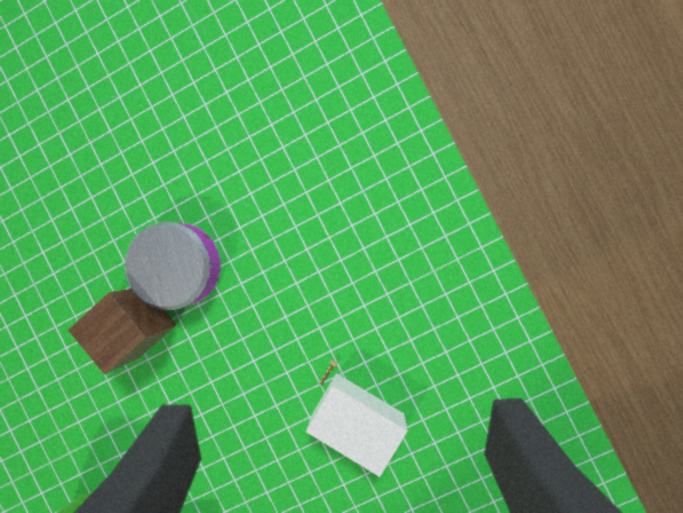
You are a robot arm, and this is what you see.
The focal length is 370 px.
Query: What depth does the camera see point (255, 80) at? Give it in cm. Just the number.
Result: 37.4
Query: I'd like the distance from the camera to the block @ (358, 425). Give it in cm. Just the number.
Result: 34.0
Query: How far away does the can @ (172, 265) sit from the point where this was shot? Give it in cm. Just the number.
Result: 35.0
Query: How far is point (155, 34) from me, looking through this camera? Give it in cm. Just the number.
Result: 38.1
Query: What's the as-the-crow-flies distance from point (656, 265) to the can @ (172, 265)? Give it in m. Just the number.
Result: 1.424
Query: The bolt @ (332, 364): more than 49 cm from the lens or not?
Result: No
